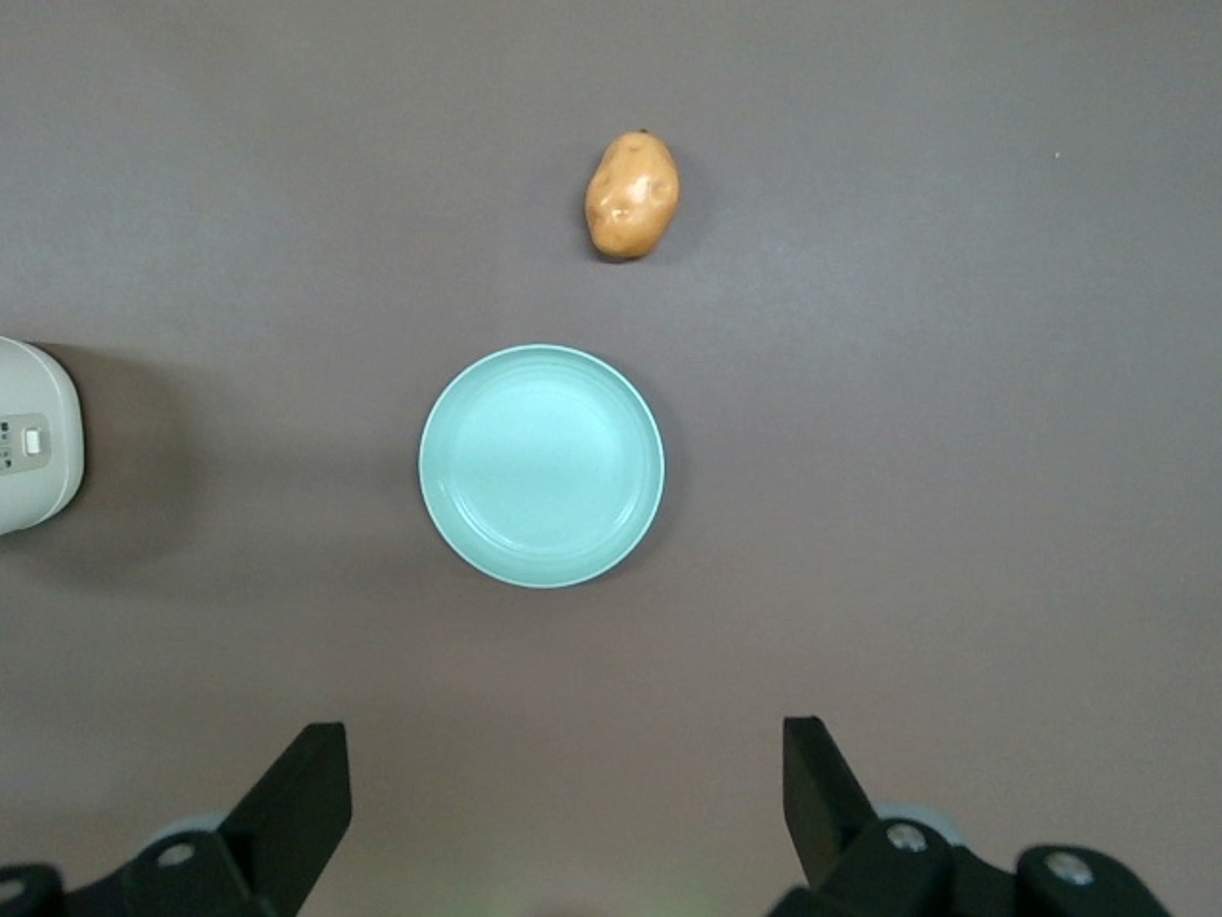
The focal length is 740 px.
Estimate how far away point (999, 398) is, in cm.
59.7
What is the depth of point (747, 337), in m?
0.596
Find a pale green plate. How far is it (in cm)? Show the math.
Position in the image: (541, 467)
Endpoints: (419, 466), (665, 466)
Span in pixels = 665 − 419 = 246 px
Real span ≈ 19.9 cm
Distance = focal length × real span ÷ span in pixels = 740 × 19.9 ÷ 246 = 59.9 cm
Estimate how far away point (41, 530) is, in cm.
63.4
